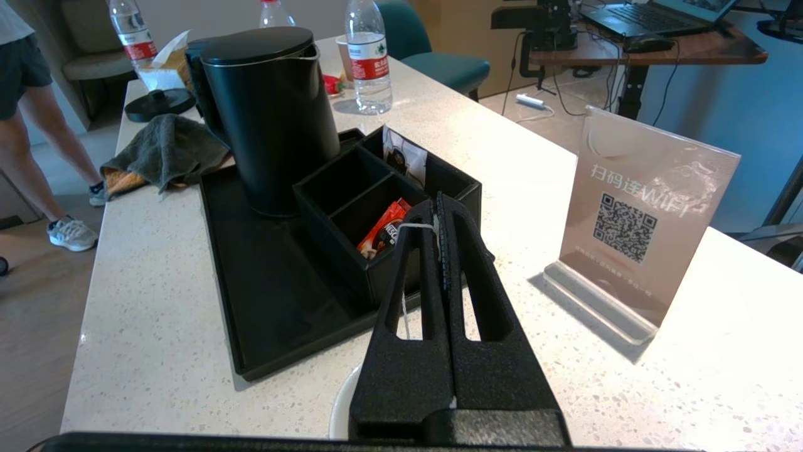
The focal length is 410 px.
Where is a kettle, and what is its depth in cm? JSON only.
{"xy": [255, 68], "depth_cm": 39.7}
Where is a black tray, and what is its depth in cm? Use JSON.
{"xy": [293, 309], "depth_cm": 37.6}
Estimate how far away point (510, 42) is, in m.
2.773
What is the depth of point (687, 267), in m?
0.275
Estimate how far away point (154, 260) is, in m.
0.474
